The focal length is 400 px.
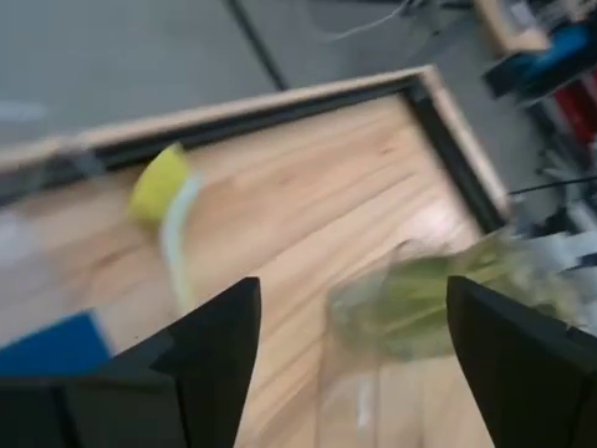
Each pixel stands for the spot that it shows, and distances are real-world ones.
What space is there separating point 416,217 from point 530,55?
5.501 ft

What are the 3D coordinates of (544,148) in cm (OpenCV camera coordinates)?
(239.9, -73.6, 378.8)

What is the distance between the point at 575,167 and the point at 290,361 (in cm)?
428.9

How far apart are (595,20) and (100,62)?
13.026 feet

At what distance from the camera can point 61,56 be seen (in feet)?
4.173

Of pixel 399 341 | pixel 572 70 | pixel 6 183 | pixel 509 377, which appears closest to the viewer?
pixel 509 377

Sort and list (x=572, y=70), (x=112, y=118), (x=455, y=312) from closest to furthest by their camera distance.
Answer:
(x=455, y=312), (x=112, y=118), (x=572, y=70)

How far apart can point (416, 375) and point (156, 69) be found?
1395 mm

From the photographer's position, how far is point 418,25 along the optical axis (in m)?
2.991

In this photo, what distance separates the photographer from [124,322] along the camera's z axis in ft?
0.998

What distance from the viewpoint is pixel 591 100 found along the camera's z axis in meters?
3.518

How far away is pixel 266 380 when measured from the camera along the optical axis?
0.353m

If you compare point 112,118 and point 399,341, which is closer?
point 399,341

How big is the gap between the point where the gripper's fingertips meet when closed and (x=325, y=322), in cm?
31.8

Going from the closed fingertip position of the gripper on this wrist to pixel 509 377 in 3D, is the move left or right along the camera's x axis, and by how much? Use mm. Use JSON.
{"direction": "right", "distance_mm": 25}

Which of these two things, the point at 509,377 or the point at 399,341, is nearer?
the point at 509,377

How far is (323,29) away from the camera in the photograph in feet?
7.316

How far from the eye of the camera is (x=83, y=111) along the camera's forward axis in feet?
4.098

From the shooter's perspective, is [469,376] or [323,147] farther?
[323,147]

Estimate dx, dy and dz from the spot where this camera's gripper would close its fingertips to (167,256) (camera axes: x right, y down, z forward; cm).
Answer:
(-12.1, 0.6, 21.9)

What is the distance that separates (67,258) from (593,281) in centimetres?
40.0

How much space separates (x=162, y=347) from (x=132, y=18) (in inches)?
67.34

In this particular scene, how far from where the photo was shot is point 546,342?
66 millimetres

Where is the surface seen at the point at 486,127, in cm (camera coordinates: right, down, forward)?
(150.2, -76.9, 312.6)

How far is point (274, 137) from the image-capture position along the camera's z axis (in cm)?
47.3

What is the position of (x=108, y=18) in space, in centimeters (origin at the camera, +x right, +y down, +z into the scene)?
(-65.6, -71.4, 142.8)

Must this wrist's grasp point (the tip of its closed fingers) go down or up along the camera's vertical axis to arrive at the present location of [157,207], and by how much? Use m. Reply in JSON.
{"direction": "up", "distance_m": 0.033}
